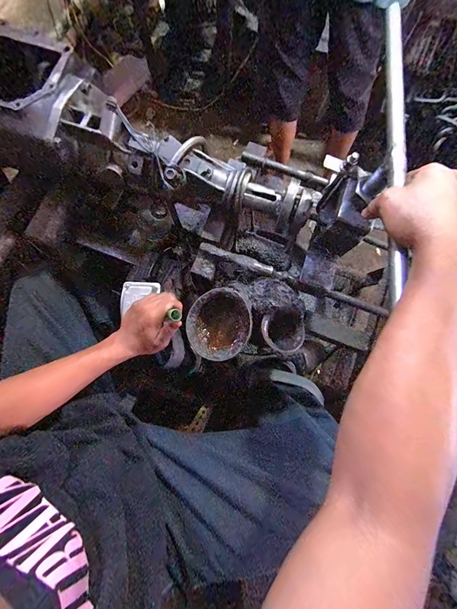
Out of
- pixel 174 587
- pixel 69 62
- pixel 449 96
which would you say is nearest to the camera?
pixel 174 587

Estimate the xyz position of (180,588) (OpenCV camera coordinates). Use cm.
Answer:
(-6.4, 38.1, 36.9)

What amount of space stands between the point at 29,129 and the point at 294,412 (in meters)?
0.72

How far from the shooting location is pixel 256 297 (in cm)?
49.0

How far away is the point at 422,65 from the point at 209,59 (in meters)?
0.93

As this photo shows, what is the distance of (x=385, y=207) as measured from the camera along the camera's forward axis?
275 mm

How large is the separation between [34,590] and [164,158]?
0.50 m

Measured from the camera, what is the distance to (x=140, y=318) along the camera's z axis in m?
0.47

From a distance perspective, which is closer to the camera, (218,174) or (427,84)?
(218,174)

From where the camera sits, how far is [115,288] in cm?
63.9

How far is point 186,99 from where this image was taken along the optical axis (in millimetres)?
1434

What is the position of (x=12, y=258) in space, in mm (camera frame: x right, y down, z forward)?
(-448, -95, 569)

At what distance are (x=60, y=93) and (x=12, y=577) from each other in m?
0.58

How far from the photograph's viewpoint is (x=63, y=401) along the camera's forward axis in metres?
0.44

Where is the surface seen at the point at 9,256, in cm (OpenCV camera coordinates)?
(-45.3, -9.9, 56.7)

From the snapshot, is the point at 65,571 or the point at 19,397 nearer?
the point at 65,571

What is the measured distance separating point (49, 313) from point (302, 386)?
0.63 m

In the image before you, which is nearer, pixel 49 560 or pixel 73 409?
pixel 49 560

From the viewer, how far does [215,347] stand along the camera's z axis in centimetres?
51.8

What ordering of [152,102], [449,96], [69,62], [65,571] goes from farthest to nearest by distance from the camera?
[152,102] > [449,96] > [69,62] > [65,571]

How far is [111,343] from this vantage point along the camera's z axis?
0.47 meters

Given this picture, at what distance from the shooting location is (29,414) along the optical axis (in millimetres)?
400

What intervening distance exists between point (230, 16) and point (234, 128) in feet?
1.32
